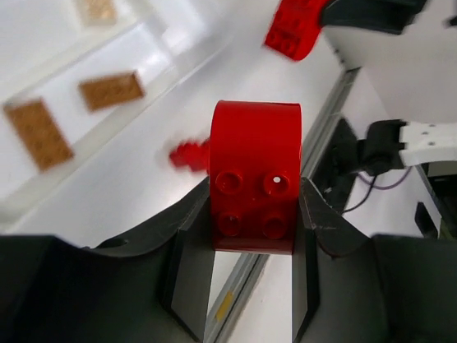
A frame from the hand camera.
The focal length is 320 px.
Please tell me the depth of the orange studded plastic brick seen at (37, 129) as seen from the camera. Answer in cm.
29.5 cm.
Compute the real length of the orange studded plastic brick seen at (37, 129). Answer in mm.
62 mm.
